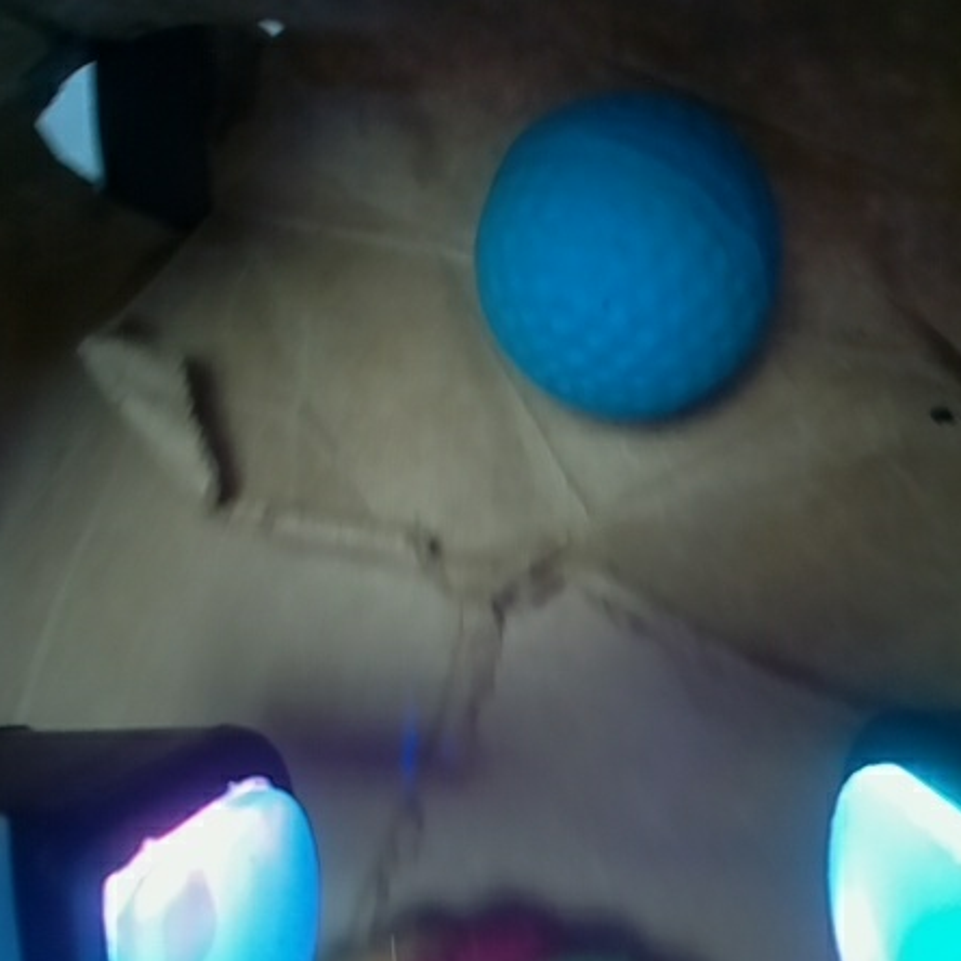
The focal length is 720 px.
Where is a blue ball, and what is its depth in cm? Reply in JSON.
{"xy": [630, 239], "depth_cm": 8.1}
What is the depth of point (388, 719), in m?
0.100
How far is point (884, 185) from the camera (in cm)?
9.7
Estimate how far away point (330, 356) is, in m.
0.109
